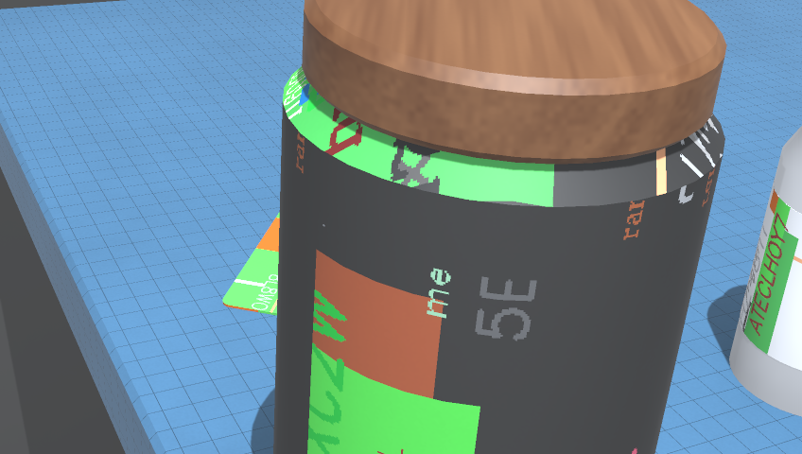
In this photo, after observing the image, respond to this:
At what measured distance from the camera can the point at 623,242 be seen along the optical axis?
19.3 centimetres

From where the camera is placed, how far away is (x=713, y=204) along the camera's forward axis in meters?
0.449

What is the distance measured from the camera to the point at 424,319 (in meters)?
0.198

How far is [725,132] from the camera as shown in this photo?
51.5 centimetres

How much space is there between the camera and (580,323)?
198 millimetres

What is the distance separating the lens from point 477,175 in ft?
0.612

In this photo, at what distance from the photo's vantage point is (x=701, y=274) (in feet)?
1.308

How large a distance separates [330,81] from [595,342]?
0.214ft

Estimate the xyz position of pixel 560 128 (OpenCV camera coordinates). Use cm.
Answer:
(2.5, -1.6, 18.2)

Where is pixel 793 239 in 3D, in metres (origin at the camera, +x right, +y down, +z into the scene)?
(0.108, 0.004, 0.313)

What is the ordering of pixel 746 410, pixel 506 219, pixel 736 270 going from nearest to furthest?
pixel 506 219 → pixel 746 410 → pixel 736 270

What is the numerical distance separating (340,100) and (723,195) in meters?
0.296

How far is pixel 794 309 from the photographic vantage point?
31.8cm

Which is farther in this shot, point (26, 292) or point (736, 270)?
point (26, 292)

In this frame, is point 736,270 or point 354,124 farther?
point 736,270

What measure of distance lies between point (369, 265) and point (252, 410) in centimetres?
12.8

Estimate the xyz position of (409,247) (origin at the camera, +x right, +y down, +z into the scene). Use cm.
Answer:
(0.1, 0.3, 19.3)

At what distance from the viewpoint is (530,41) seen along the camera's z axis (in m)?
0.195

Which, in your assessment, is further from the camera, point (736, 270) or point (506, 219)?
point (736, 270)

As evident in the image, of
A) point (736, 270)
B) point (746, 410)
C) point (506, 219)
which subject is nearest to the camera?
point (506, 219)

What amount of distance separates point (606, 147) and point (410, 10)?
0.148 feet

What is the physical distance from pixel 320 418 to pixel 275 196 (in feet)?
0.698

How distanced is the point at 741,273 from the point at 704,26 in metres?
0.208
